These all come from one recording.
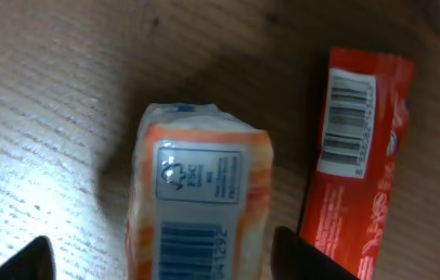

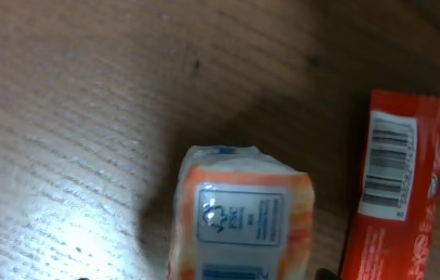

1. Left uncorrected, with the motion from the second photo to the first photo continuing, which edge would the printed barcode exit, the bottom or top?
top
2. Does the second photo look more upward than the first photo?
yes
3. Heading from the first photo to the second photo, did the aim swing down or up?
up
